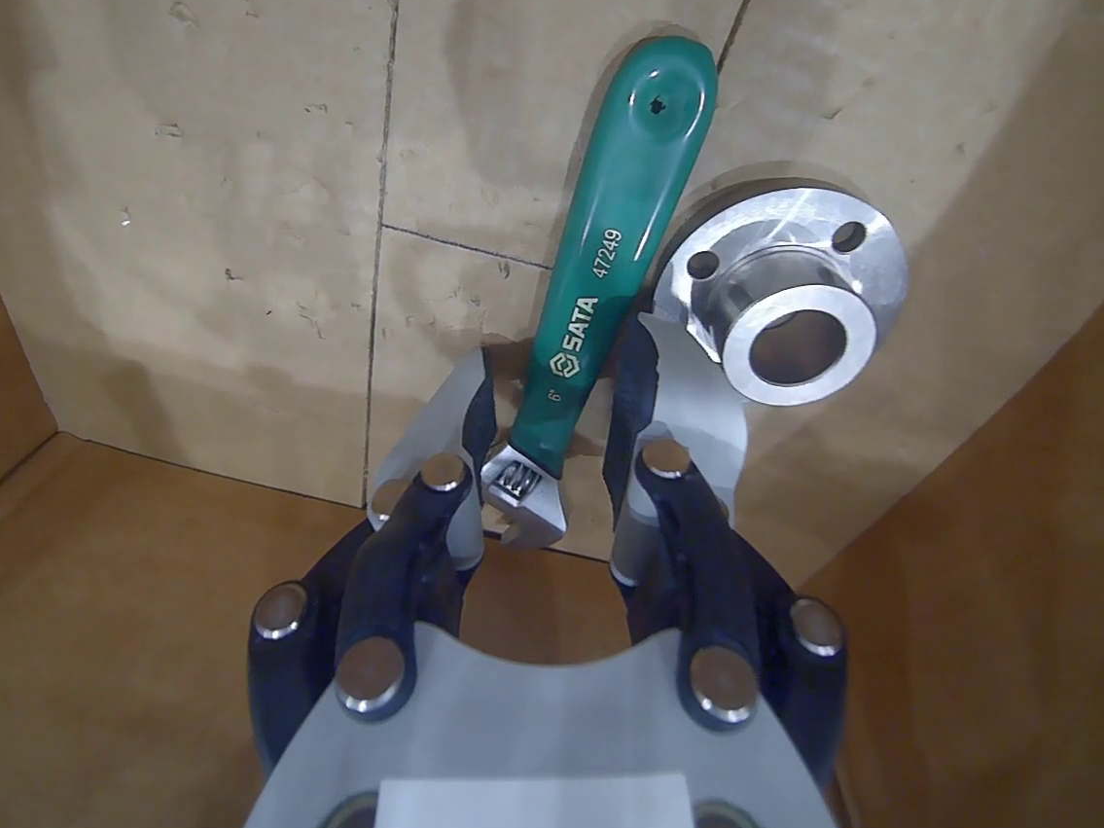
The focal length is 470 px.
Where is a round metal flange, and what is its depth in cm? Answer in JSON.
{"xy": [789, 288], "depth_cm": 9.0}
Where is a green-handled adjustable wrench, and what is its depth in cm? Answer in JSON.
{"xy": [655, 117], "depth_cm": 8.7}
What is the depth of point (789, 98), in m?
0.088
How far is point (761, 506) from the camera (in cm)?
14.9
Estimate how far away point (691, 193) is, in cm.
10.1
